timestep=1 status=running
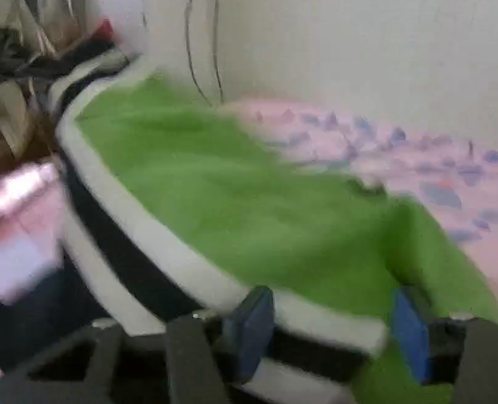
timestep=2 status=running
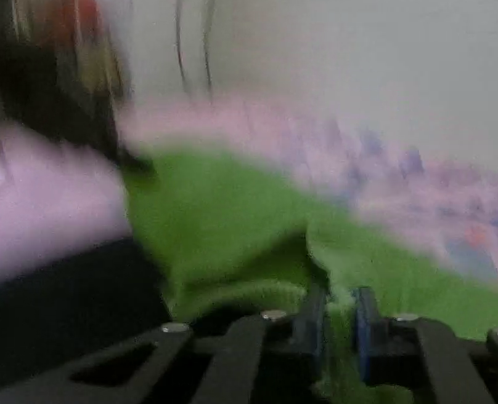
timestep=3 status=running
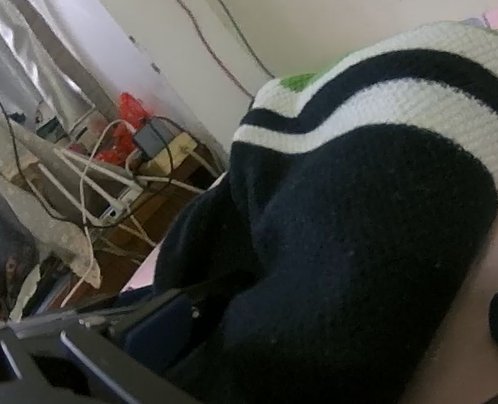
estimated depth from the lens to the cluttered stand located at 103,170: 76.9 cm
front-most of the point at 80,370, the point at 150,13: the point at 80,370
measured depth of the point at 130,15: 68.8 cm
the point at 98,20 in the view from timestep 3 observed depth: 73.0 cm
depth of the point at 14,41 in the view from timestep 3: 99.9 cm
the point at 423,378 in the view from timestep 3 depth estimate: 14.7 cm
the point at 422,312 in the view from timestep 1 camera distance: 10.2 cm
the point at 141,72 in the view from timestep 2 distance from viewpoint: 81.0 cm
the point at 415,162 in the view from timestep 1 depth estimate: 51.9 cm
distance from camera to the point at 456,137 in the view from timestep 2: 47.3 cm
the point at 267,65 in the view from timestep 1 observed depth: 82.7 cm
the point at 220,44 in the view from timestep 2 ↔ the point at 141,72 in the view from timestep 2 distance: 15.6 cm
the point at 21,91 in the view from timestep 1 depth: 82.7 cm
